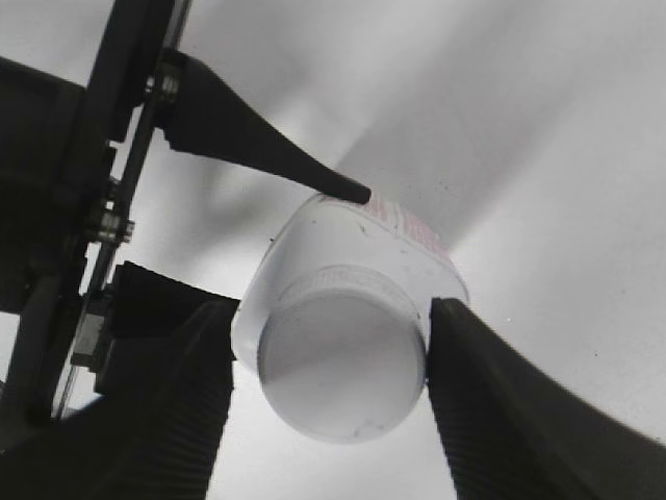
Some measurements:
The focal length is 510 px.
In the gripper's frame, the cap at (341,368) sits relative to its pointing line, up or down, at 0.002 m down.
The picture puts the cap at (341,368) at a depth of 0.114 m.
